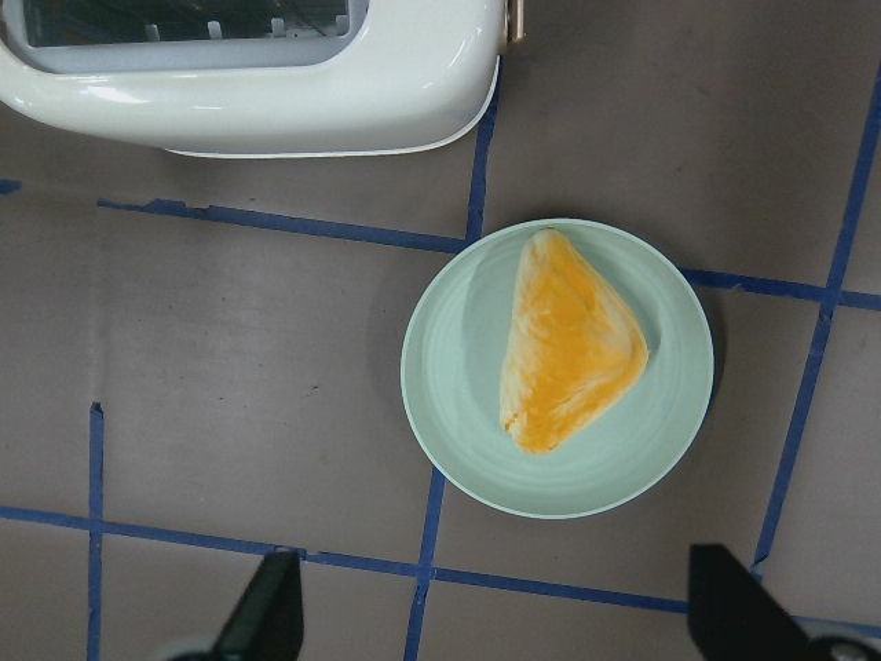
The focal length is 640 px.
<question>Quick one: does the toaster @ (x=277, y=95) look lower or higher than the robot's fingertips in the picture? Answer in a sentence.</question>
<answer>In the picture, the toaster @ (x=277, y=95) appears higher than the robot's fingertips.</answer>
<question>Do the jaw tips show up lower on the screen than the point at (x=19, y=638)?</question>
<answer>No.</answer>
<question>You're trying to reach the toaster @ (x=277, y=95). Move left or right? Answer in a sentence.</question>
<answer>Compared with the jaws, the toaster @ (x=277, y=95) is off to the left.</answer>
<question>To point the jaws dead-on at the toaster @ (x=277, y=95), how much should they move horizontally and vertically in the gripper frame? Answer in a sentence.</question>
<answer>To line the gripper up with the toaster @ (x=277, y=95) in its own frame, it should move 0.077 m left and 0.141 m up.</answer>
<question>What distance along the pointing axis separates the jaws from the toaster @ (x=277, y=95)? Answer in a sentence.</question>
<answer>Along the gripper's pointing direction, the toaster @ (x=277, y=95) lies ahead of the fingertips by 0.101 m.</answer>
